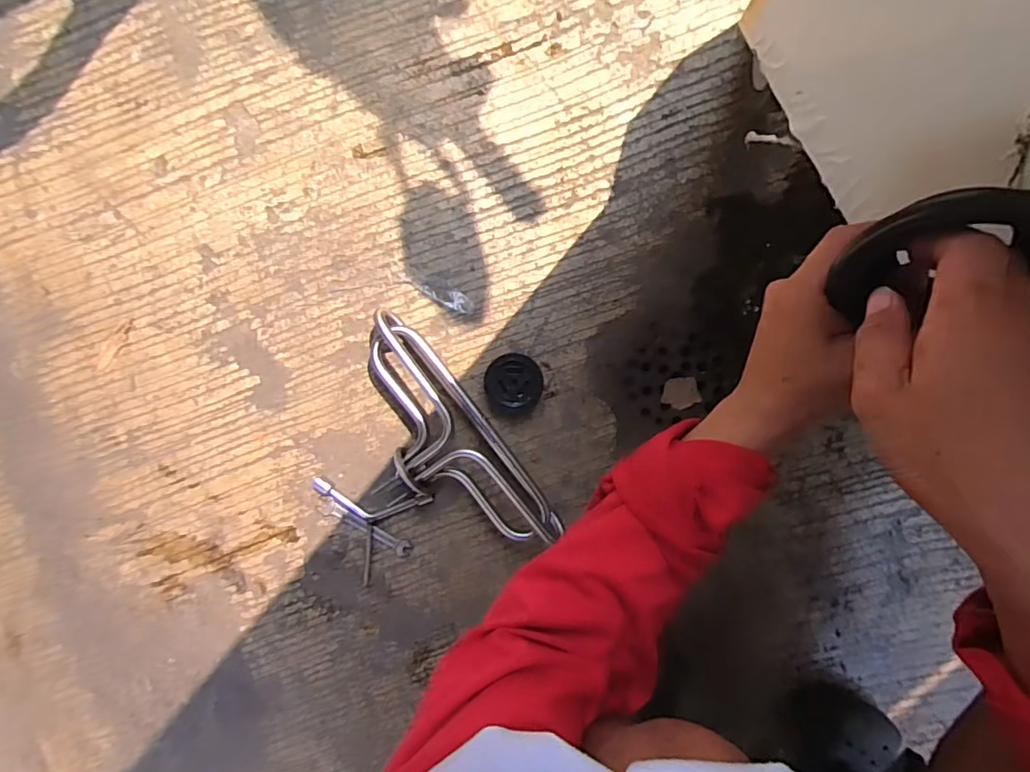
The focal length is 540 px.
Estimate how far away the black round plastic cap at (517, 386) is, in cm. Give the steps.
Endpoints: (513, 352), (513, 419)
Real size ≈ 7.6 cm
Apparent size = 419 − 352 = 67 px
Distance = focal length × real size ÷ apparent size = 540 × 7.6 ÷ 67 = 61.3 cm
